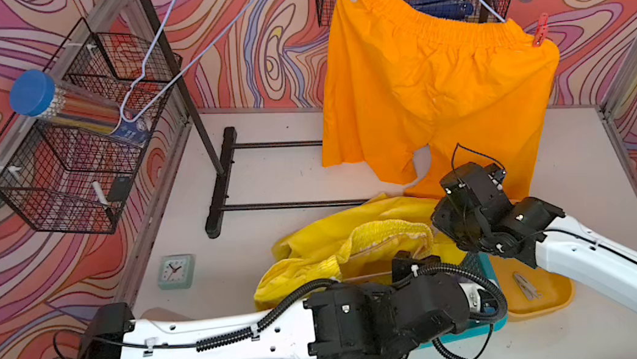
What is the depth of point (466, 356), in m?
0.56
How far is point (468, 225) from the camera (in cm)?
62.9
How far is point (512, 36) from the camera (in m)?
0.68
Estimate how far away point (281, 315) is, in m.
0.45
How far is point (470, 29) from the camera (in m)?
0.72
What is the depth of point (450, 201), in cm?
64.2
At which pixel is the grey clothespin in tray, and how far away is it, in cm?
(530, 291), 87.4 cm
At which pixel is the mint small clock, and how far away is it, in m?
(178, 270), 0.909 m
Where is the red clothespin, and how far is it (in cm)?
(545, 24), 105.1 cm
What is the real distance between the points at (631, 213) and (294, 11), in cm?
90.6
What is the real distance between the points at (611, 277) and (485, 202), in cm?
17.9
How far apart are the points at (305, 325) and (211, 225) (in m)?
0.60
